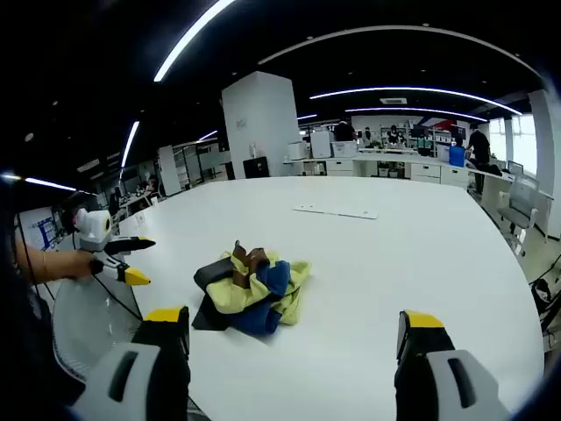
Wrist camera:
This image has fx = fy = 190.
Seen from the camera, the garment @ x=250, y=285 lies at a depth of 0.242 m.
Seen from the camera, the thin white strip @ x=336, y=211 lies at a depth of 0.587 m.
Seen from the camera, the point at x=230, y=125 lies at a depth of 3.075 m.
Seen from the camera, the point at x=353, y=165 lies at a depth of 2.253 m.
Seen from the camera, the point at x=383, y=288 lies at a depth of 0.263 m.
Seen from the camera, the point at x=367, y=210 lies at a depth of 0.563 m.
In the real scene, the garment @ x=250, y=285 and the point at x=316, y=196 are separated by 0.580 m, point to point.
